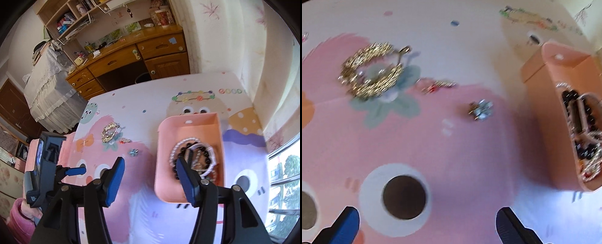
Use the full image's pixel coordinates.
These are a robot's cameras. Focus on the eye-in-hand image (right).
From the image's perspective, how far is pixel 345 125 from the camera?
0.162 metres

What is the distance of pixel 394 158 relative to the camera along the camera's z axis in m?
0.163

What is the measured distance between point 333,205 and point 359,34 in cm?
20.3

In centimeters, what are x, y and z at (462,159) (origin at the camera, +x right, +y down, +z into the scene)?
(1.0, 3.6, 17.6)

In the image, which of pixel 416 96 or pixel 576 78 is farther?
pixel 576 78

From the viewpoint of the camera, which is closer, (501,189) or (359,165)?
(359,165)

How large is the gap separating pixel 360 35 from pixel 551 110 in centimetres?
23.8

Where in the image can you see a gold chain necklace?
(370,70)

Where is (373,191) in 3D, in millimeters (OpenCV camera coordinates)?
(-71, 61, 150)

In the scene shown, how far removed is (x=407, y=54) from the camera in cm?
20.0

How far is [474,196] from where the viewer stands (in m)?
0.167

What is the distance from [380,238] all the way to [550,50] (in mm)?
288

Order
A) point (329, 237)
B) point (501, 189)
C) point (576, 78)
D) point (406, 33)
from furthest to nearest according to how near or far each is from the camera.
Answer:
point (576, 78) > point (406, 33) > point (501, 189) > point (329, 237)

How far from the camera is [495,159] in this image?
18.3cm

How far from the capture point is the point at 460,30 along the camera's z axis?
228 mm

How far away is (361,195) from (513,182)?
15.1 cm

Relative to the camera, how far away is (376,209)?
145 mm

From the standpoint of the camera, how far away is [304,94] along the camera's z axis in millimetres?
162

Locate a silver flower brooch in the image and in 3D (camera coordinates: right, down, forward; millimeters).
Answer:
(481, 109), at (29, -12, 181)

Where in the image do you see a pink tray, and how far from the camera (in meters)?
(548, 123), 0.189 meters

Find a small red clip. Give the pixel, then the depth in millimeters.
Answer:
[437, 85], 194 millimeters
